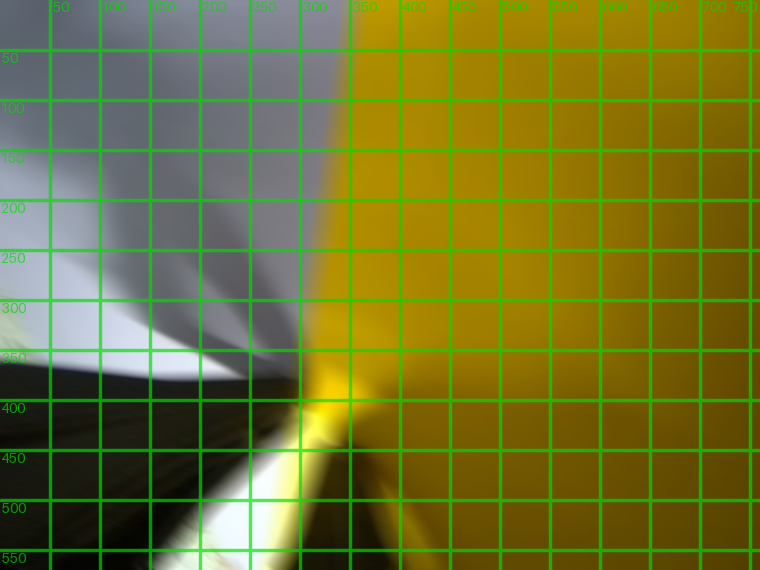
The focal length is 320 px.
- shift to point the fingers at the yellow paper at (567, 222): 4 cm right; 7 cm up
